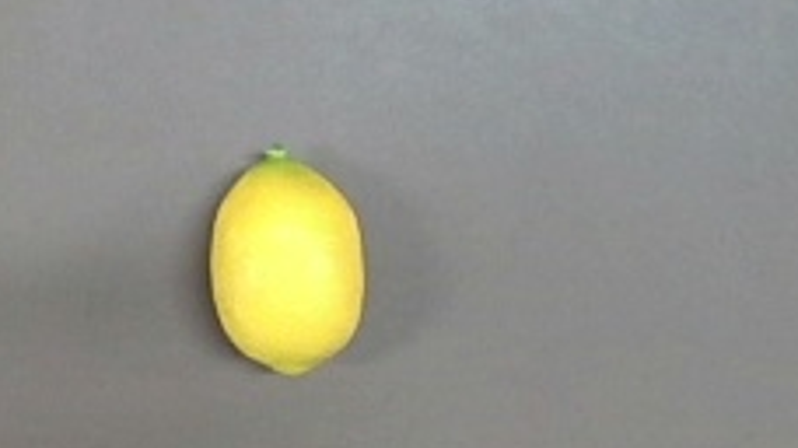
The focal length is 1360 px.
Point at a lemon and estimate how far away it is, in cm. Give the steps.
Location: (285, 232)
Edge pixels: (287, 152), (287, 372)
Span in the image = 372 - 152 = 220 px
True span ~ 8.9 cm
Distance from the camera = focal length * true span / span in the image = 1360 * 8.9 / 220 = 55.0 cm
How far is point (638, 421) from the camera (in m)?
0.60
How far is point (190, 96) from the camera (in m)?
0.57
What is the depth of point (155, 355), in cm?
59.5
